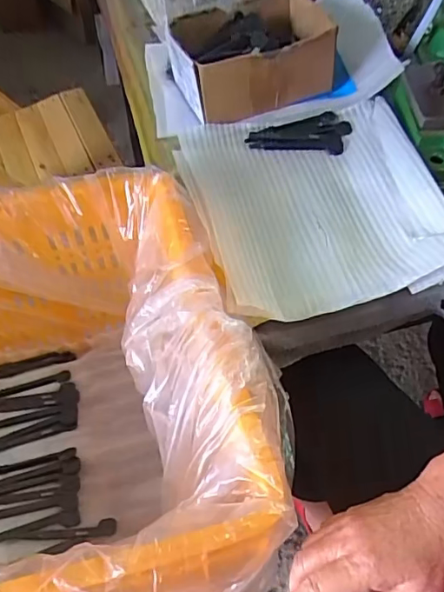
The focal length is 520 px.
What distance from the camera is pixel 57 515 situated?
1.582ft

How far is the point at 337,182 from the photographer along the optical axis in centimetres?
53.0

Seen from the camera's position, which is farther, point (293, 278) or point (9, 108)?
point (9, 108)

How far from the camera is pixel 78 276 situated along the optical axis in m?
0.55

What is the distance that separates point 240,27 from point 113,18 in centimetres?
28.1

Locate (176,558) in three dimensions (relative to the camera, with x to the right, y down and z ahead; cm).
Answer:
(-2.6, 14.8, 27.8)

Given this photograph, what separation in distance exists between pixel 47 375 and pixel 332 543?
39.4 centimetres

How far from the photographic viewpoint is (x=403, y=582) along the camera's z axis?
0.28 meters

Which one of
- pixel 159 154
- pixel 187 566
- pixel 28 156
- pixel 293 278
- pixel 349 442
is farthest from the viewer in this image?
pixel 28 156

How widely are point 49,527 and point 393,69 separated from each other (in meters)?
0.57

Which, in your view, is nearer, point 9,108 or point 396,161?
point 396,161

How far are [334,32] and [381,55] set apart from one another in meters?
0.06

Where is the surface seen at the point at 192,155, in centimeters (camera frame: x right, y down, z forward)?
(-3.0, -14.2, 55.9)

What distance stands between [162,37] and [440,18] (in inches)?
12.22

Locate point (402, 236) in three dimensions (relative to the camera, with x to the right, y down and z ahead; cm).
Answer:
(15.8, -5.1, 46.0)

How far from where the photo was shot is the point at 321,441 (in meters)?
0.51

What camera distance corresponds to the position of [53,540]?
1.529 ft

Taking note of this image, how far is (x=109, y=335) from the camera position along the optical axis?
0.63 meters

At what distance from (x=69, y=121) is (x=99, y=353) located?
1.946 ft

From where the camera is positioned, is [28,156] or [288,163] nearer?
[288,163]

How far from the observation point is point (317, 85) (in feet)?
2.00

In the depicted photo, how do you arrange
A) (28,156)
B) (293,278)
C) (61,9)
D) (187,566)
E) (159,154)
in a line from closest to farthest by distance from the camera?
(187,566) < (293,278) < (159,154) < (28,156) < (61,9)

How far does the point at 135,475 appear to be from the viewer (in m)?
0.51
